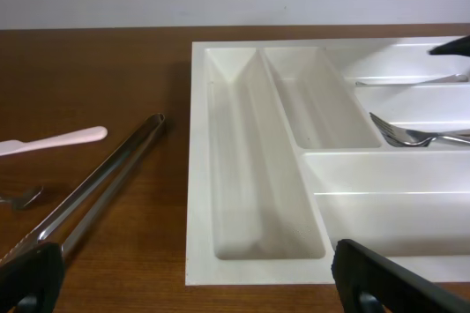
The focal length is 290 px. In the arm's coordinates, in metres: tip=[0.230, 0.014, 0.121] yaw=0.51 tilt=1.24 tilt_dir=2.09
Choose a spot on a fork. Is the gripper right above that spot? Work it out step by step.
Fork: at (412, 137)
Where the gripper would land: below the image
Offset right in the image ~ 0.241 m
Offset up in the image ~ 0.203 m
Image right, in the arm's axes = (cos(yaw), sin(yaw)) = (cos(0.51), sin(0.51)) = (0.873, 0.488)
Image up, in the arm's axes = (-sin(yaw), cos(yaw)) = (-0.488, 0.873)
Move = offset right * image right + offset up * image up = 0.241 * (0.873, 0.488) + 0.203 * (-0.488, 0.873) = (0.111, 0.295) m
Goal = tip + move = (0.230, 0.014) + (0.111, 0.295) = (0.341, 0.309) m
Length of the move = sqrt(0.111**2 + 0.295**2) = 0.315 m
Lined up (within 0.02 m)? 0.315 >= 0.02, so no
